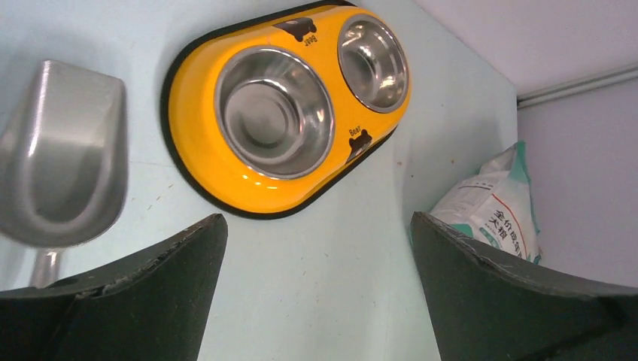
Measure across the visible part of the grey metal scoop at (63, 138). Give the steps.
True size ≈ 13.8 cm
Opposite edges: (63, 63), (63, 248)
Size in pixels = 248 - 63 = 185 px
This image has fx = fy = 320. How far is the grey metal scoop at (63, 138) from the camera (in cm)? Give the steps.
Depth = focal length · true size / size in pixels = 320 · 13.8 / 185 = 23.9 cm
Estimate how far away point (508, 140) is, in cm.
75.6
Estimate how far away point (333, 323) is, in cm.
40.2
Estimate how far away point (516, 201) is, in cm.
49.7
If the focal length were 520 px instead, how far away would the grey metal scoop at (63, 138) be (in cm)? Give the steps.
Depth = focal length · true size / size in pixels = 520 · 13.8 / 185 = 38.8 cm
